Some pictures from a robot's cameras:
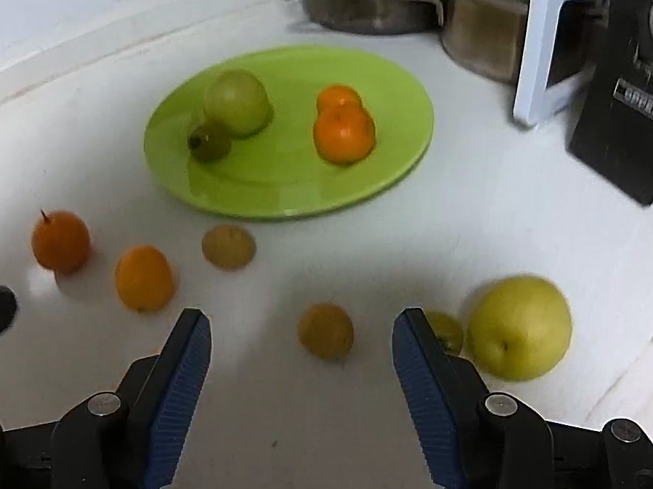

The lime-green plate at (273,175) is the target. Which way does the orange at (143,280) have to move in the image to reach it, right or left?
right
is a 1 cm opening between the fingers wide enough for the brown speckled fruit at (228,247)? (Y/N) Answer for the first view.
N
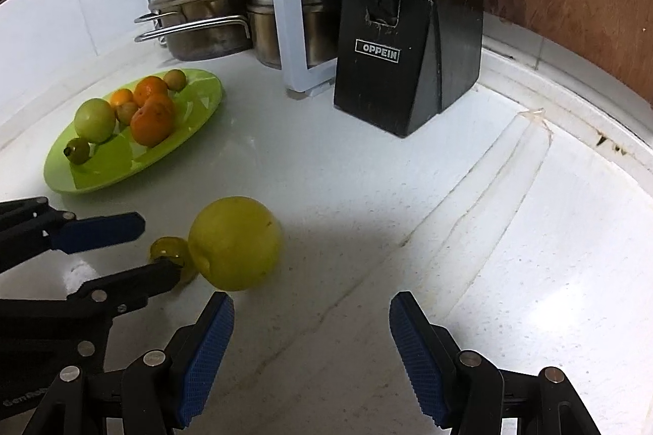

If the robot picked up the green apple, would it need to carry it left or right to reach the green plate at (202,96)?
right
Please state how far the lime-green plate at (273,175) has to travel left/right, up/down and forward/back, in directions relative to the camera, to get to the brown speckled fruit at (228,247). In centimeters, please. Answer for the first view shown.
left: 2.0, down: 4.3, back: 6.3
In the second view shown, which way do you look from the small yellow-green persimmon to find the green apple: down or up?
up
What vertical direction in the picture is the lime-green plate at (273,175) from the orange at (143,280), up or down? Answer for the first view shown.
up
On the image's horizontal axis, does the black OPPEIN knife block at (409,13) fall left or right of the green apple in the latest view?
right
